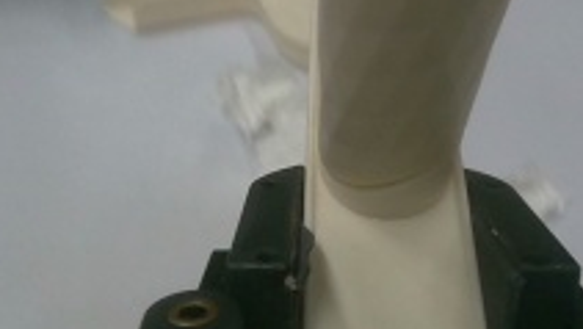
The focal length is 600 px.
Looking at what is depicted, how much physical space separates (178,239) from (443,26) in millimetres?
200

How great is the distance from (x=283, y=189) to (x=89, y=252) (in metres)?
0.167

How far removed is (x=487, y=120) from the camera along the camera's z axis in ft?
0.991

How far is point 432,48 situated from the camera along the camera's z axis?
6.9 cm

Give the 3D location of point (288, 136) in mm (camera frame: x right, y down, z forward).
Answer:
(-1, -13, 292)

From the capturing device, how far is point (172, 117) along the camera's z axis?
30.1 centimetres

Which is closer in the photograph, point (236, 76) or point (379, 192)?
point (379, 192)

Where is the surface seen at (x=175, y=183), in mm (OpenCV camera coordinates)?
(-52, 9, 271)

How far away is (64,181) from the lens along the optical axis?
272 mm

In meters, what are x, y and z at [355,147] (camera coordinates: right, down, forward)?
(0.009, -0.002, 0.087)

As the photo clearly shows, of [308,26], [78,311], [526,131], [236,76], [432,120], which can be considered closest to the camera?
[432,120]

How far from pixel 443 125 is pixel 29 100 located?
0.899 feet

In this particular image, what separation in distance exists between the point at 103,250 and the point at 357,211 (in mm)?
179

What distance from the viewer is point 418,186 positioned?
91 millimetres

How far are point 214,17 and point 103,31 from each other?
0.207 feet

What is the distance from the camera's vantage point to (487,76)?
1.072 feet

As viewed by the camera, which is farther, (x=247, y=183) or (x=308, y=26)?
(x=308, y=26)

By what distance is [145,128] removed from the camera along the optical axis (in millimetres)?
296

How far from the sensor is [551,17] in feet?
1.201

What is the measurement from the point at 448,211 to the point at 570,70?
0.280 m

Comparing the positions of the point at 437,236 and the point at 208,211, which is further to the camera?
the point at 208,211

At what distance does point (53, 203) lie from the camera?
0.263 metres

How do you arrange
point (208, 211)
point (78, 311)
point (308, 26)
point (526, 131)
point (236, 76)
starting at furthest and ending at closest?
point (308, 26) → point (236, 76) → point (526, 131) → point (208, 211) → point (78, 311)
